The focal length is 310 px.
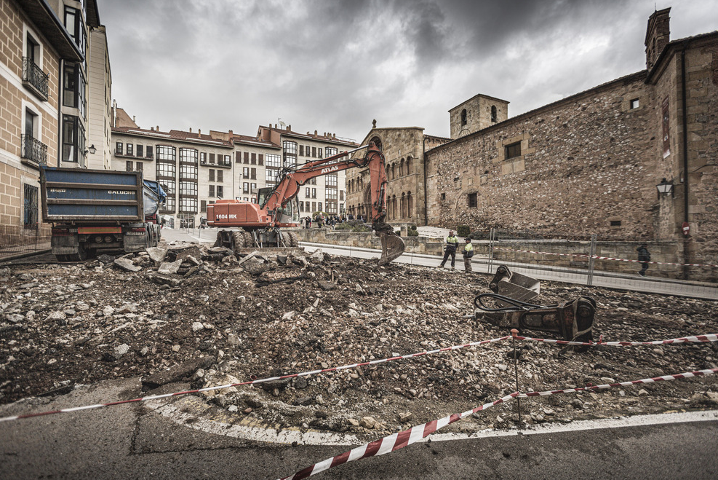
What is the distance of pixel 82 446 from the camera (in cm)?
242

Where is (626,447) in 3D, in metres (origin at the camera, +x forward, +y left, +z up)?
(2.48, -2.15, -1.67)

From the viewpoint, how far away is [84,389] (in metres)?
3.31

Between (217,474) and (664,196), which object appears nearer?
(217,474)

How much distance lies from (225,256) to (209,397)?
22.3 ft

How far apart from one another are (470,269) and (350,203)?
3073 centimetres

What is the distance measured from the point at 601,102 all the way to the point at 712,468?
1870 cm

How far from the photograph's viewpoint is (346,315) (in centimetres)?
555

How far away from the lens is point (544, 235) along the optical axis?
18070 millimetres

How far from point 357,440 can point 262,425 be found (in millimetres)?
871

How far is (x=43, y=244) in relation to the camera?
12612 mm

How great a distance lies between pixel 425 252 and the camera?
16977mm

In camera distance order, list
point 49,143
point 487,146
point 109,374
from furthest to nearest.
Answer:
point 487,146
point 49,143
point 109,374

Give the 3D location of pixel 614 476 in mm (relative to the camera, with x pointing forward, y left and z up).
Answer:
(2177, -1804, -1669)

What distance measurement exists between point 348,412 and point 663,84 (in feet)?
57.2

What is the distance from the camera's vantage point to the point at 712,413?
297 centimetres

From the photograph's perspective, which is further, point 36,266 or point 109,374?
point 36,266

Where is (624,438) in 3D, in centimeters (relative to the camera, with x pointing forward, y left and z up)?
(260, -224, -167)

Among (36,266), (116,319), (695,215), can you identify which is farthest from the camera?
(695,215)

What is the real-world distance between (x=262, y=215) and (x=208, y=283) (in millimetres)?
5349

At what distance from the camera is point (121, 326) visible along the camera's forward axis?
4677mm

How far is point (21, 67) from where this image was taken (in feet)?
37.7

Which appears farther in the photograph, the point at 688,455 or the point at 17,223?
the point at 17,223
